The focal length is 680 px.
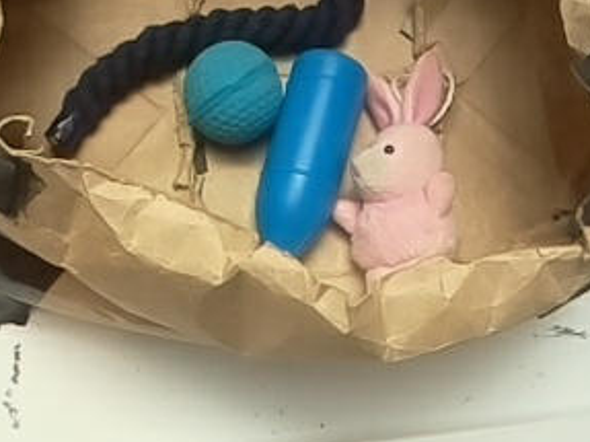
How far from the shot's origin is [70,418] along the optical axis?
27.8 cm

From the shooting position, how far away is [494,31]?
0.33m

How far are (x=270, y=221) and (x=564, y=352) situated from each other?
14.0 centimetres

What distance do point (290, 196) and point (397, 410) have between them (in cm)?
10.1

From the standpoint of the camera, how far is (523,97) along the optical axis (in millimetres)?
323

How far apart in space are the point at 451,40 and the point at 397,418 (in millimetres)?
173

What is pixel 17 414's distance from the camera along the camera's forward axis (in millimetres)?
277

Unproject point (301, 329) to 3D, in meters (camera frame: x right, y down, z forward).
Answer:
(0.002, 0.030, 0.190)

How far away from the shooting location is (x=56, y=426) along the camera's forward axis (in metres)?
0.28

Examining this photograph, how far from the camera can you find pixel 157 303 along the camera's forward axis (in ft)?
0.66

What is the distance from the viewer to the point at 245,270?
183mm

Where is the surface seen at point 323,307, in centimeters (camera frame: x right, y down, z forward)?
(0.8, 2.2, 18.0)

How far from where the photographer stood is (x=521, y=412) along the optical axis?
289 mm

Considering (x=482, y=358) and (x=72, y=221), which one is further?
(x=482, y=358)

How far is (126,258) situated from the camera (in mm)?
187

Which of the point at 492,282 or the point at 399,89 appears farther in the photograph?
the point at 399,89

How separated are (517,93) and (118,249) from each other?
21.3 centimetres

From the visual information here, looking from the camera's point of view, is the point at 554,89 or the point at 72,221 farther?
the point at 554,89

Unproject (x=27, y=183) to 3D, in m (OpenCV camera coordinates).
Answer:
(-0.073, -0.011, 0.184)

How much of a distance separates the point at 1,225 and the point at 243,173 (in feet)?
0.43

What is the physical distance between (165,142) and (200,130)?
25mm
